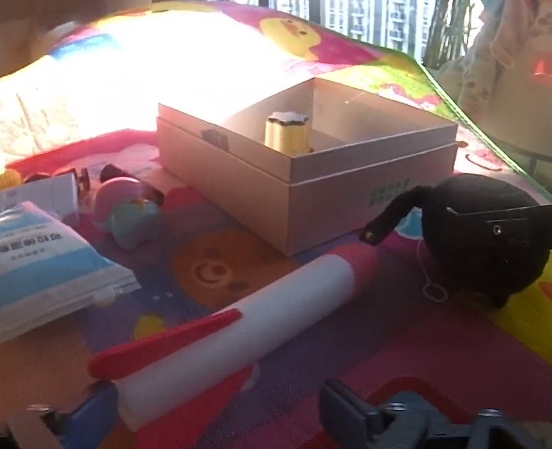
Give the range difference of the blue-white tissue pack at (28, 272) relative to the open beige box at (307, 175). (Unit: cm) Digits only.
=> -6
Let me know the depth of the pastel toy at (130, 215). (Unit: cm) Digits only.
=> 28
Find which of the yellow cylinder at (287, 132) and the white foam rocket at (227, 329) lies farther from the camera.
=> yellow cylinder
